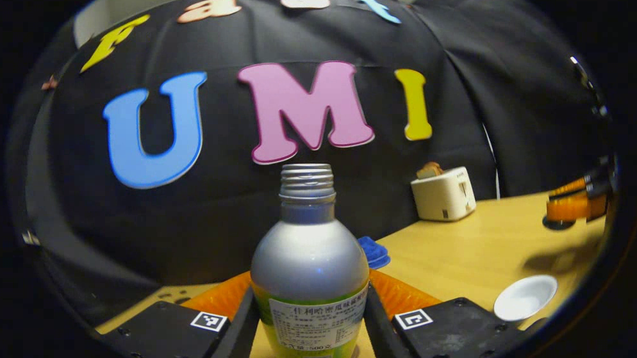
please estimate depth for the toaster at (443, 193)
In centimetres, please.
approximately 45.4 centimetres
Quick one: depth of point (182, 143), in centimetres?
approximately 34.4 centimetres
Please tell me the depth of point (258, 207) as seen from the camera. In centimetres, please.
approximately 41.8 centimetres
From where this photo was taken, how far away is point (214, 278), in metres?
approximately 0.385 metres
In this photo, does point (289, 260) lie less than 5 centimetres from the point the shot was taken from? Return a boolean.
false
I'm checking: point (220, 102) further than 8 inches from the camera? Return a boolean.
true
